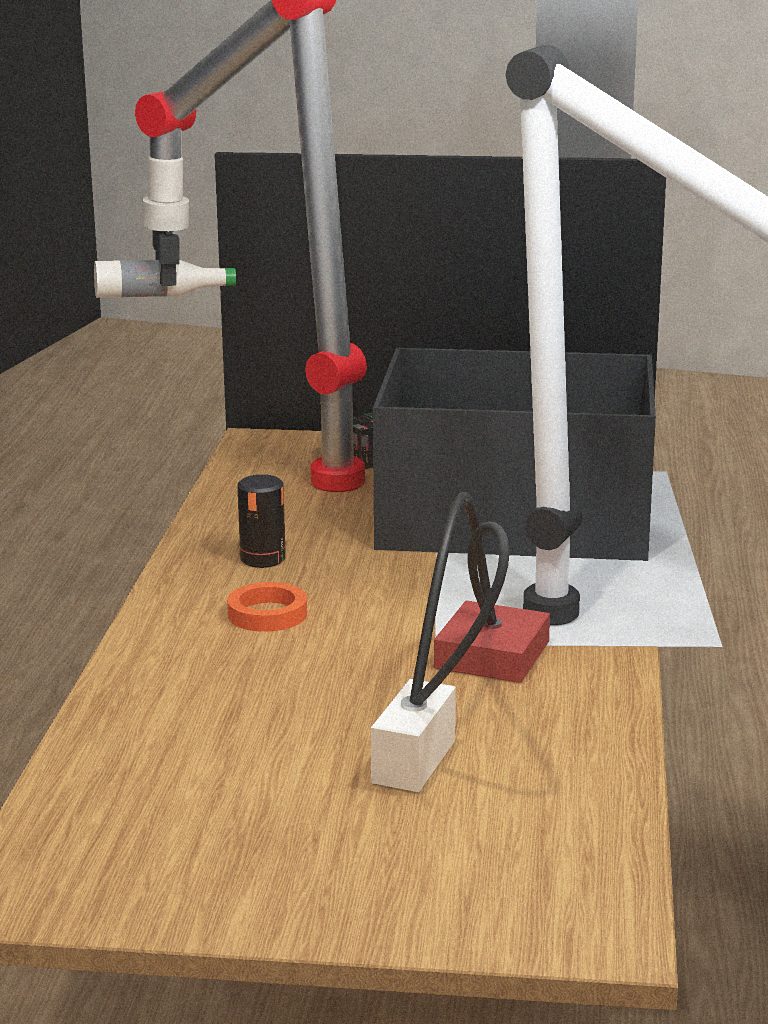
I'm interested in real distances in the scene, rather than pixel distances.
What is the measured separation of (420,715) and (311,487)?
923 mm

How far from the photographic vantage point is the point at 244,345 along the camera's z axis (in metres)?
3.133

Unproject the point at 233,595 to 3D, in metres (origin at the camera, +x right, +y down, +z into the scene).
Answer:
(-0.205, 0.114, 2.441)

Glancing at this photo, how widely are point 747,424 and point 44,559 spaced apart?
7.103ft

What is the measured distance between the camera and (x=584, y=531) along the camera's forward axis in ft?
8.507

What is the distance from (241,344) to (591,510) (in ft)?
2.725

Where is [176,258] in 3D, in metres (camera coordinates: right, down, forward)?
(-0.337, -0.412, 2.914)

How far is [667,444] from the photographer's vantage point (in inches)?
204.83

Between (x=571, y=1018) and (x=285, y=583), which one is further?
(x=571, y=1018)

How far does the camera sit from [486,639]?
2263 millimetres

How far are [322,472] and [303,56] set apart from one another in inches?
25.35

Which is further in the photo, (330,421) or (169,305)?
(169,305)

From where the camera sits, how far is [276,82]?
5966 mm

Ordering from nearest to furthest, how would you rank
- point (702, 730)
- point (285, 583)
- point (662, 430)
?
point (285, 583) → point (702, 730) → point (662, 430)

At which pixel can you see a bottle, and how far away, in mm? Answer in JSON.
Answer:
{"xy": [149, 278], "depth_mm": 2945}

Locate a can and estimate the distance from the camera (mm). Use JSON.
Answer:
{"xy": [261, 520], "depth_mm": 2555}

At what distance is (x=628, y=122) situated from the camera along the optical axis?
2127mm

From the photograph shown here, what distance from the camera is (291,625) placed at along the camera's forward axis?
240.1 cm

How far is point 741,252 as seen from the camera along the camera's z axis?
5666 mm
